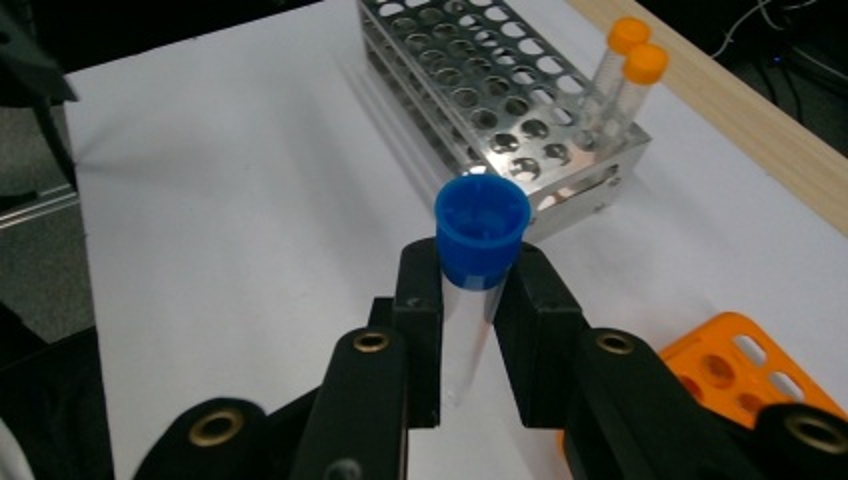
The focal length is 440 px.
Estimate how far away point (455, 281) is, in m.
0.084
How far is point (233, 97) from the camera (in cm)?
40.5
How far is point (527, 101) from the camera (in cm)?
28.8
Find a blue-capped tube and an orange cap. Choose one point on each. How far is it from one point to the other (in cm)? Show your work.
Blue-capped tube: pixel (481, 203), depth ≈ 8.2 cm
Orange cap: pixel (647, 63), depth ≈ 22.7 cm
Gap across the image ≈ 13.8 cm
Depth gap = 22.7 − 8.2 = 14.5 cm
Straight-line distance = √(gap across the image² + depth gap²) = √(13.8² + 14.5²) = 20.0 cm
